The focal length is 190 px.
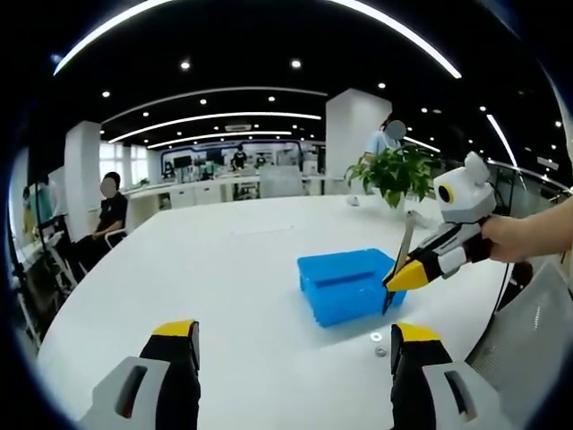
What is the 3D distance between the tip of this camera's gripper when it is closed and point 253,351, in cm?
13.3

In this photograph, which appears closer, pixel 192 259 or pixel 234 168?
pixel 192 259

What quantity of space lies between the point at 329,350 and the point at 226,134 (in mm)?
5631

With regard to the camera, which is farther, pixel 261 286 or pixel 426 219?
pixel 426 219

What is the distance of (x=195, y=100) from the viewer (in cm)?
296.5

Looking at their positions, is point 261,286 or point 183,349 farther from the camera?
point 261,286

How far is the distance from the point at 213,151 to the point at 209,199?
120.47 inches

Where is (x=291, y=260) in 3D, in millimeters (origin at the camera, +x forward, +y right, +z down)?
(426, -11, 60)

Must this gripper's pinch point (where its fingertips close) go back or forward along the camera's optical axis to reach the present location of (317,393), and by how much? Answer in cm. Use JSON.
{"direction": "forward", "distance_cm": 2.8}

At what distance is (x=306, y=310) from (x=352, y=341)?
0.289ft

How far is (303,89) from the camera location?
3.05 meters

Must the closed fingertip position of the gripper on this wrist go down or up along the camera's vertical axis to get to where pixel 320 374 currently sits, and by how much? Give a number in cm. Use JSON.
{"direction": "down", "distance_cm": 9.9}

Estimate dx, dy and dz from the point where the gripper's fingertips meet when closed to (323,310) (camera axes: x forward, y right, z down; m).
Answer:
(0.107, 0.031, 0.038)

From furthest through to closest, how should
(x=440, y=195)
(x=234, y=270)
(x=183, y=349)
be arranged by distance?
(x=234, y=270) > (x=440, y=195) > (x=183, y=349)

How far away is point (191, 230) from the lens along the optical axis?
61.2cm

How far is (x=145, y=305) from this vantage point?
0.24 metres

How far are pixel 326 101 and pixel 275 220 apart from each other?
4.23 meters

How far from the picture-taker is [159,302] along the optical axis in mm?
257

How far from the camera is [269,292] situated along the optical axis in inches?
12.39

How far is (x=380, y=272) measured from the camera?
338mm

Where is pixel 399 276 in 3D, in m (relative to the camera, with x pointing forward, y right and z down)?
(0.182, 0.114, 0.047)

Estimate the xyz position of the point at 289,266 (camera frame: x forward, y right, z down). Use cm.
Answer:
(40.0, -1.4, 7.0)

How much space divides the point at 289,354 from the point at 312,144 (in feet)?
17.57

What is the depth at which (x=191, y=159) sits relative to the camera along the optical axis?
14.606ft

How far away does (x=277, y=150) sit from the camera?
4833 mm

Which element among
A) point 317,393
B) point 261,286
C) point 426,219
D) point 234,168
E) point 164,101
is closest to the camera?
point 317,393

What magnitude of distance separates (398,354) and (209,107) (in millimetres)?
5162
